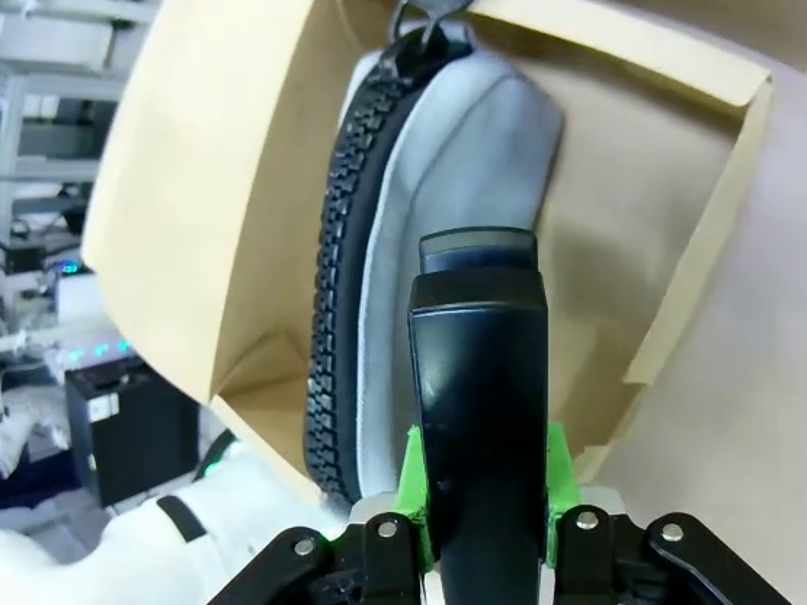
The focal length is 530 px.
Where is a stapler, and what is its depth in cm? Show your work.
Location: (479, 391)
Opposite edges: (420, 428), (545, 428)
Apparent span = 545 - 420 = 125 px
Physical span ≈ 2.6 cm
Distance = focal length * physical span / apparent span = 530 * 2.6 / 125 = 11.0 cm
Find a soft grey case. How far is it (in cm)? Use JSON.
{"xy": [457, 188], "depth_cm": 19.9}
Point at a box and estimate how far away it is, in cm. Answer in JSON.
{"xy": [689, 304], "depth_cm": 16.2}
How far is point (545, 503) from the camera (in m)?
0.12
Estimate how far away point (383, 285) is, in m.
0.19
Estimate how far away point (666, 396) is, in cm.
23.8
